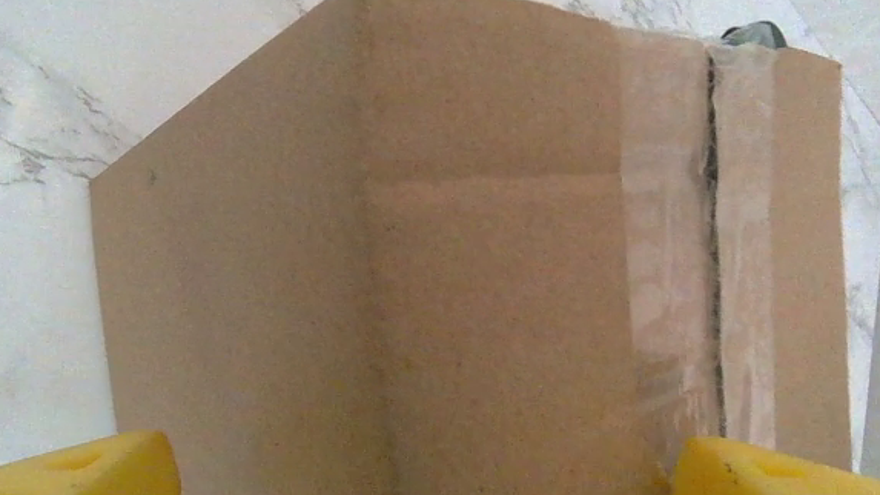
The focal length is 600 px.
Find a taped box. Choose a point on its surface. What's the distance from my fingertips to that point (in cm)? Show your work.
Where the fingertips would meet: at (424, 466), depth ~ 9.5 cm
Taped box: at (476, 246), depth ~ 7.7 cm
Ahead = object depth - fingertip depth = 7.7 - 9.5 = -1.8 cm
Right of the fingertips ~ 0.6 cm
Down from the fingertips ~ -3.4 cm
Distance = sqrt(ahead**2 + right**2 + down**2) = sqrt((-1.8)**2 + 0.6**2 + (-3.4)**2) = 3.9 cm
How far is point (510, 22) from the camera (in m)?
0.08
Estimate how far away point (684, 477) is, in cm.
9.2
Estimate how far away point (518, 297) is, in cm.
8.1
